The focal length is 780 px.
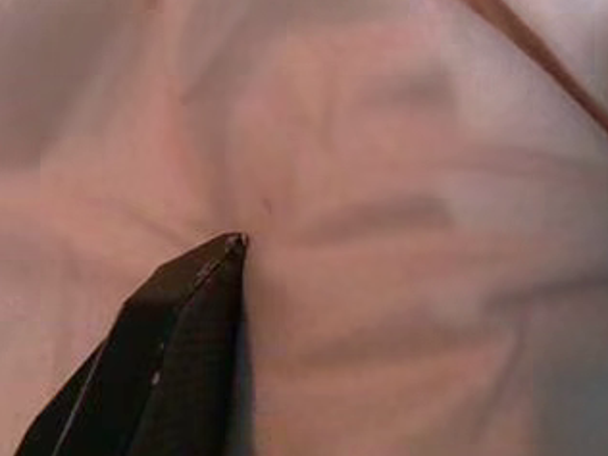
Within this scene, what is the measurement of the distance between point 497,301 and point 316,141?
0.034 meters

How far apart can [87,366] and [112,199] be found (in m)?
0.042

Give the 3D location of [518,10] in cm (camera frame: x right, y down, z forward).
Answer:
(2.5, -2.5, 8.7)

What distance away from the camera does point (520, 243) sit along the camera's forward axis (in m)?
0.087

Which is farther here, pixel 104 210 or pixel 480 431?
pixel 104 210

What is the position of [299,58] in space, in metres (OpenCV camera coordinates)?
(0.000, -0.023, 0.103)

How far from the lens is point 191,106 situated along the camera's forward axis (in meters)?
0.123

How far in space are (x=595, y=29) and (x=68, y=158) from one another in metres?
0.082

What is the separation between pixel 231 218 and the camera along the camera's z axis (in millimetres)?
113

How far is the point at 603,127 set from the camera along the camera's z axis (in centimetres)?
8.9

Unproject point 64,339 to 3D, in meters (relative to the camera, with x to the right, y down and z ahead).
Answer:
(-0.032, 0.015, 0.114)

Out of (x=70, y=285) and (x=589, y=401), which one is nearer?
(x=589, y=401)

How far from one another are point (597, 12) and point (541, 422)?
0.047 meters

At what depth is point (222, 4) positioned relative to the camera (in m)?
0.109

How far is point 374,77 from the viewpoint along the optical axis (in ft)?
0.308

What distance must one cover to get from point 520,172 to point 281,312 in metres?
0.034

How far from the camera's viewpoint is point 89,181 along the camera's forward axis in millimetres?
123

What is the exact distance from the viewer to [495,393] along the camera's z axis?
8.2 cm

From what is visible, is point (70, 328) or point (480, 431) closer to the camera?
point (480, 431)

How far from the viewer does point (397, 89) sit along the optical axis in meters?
0.091

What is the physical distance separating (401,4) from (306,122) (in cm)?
2.4
